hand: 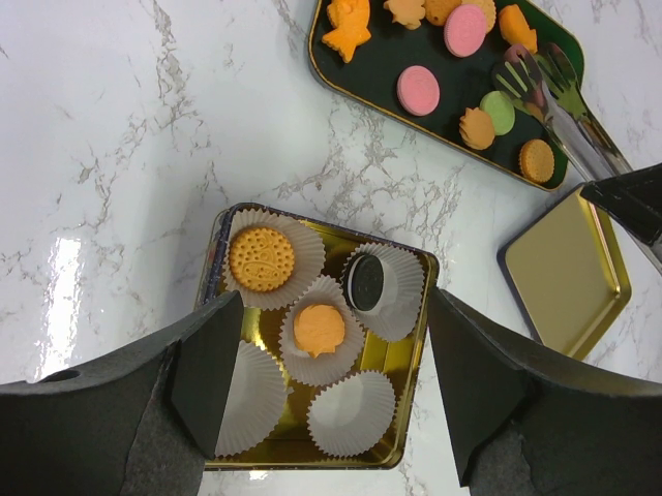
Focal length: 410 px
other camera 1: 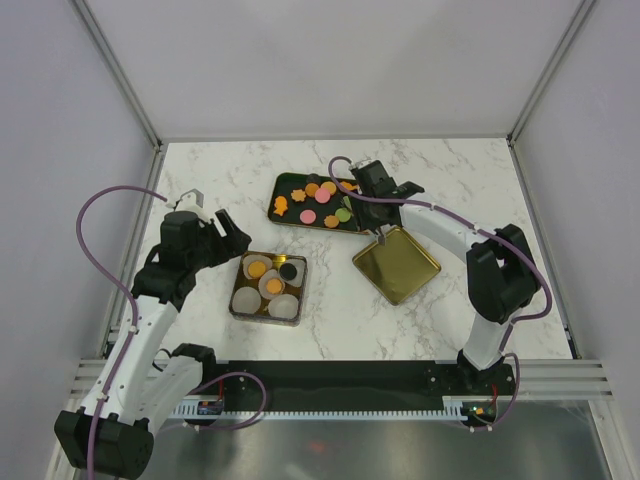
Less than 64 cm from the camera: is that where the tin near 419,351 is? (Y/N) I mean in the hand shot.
Y

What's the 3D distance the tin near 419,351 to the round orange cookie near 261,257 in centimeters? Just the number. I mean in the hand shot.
14.5

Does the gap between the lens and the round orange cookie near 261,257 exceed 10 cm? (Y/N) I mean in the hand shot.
Y

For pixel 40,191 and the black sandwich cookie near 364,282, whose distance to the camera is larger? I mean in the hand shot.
black sandwich cookie near 364,282

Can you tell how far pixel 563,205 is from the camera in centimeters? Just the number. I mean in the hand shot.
45.7

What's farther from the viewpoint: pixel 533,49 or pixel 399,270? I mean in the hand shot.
pixel 533,49

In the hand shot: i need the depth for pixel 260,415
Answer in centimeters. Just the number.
28.6

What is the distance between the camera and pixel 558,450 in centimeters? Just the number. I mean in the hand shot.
6.2

